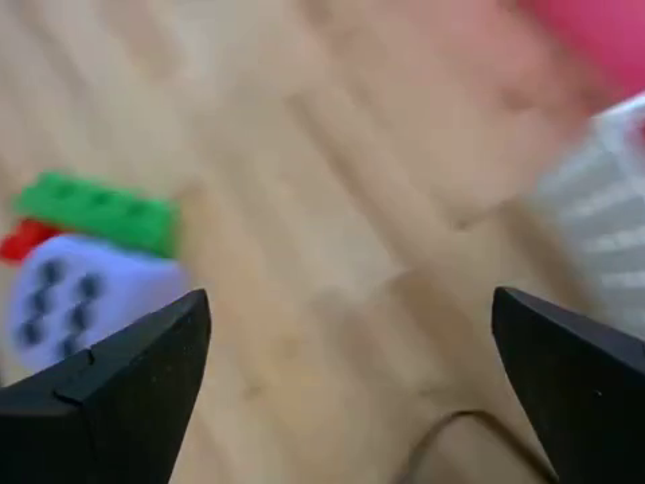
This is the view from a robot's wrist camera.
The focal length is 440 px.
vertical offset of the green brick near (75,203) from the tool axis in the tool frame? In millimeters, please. down 32
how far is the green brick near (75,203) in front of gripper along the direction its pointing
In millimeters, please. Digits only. 216
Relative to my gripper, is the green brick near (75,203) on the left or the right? left
